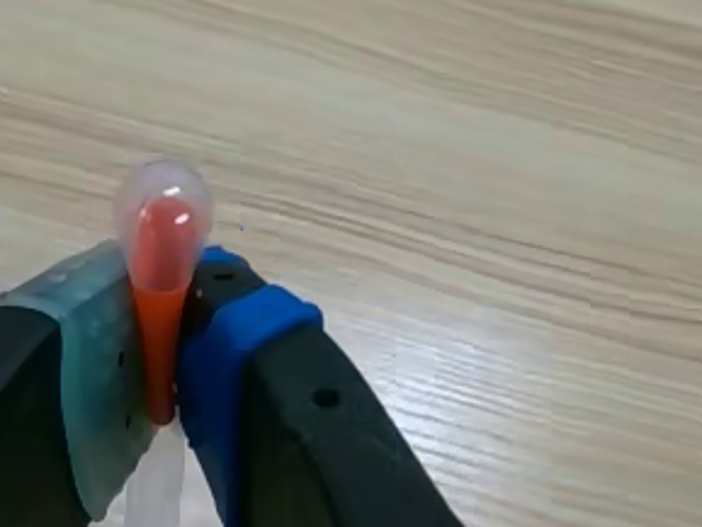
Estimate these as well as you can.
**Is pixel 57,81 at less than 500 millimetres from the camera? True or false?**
True

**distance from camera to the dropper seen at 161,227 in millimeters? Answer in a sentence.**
The distance between the lens and the dropper seen at 161,227 is 107 millimetres.

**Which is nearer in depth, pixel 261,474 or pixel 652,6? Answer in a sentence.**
Depth-wise, of pixel 261,474 and pixel 652,6, the nearer is pixel 261,474.

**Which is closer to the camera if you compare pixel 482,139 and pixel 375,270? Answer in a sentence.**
Of pixel 482,139 and pixel 375,270, nearest the camera position is pixel 375,270.

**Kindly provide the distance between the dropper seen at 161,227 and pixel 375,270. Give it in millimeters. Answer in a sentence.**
A straight line from the dropper seen at 161,227 to pixel 375,270 would be 187 millimetres long.

